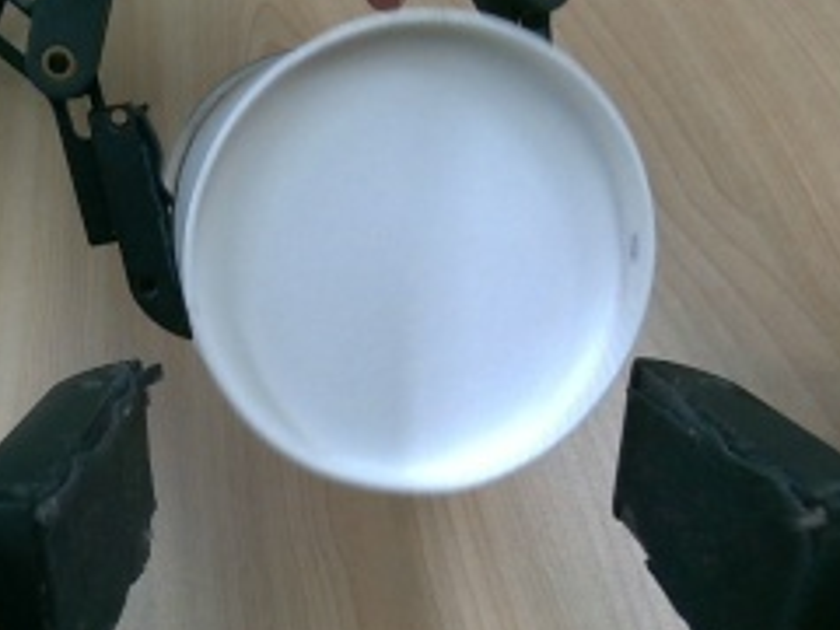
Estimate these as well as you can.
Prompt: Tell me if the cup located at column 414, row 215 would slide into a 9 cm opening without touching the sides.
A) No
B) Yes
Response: B

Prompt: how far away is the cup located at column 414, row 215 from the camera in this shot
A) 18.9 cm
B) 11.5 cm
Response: B

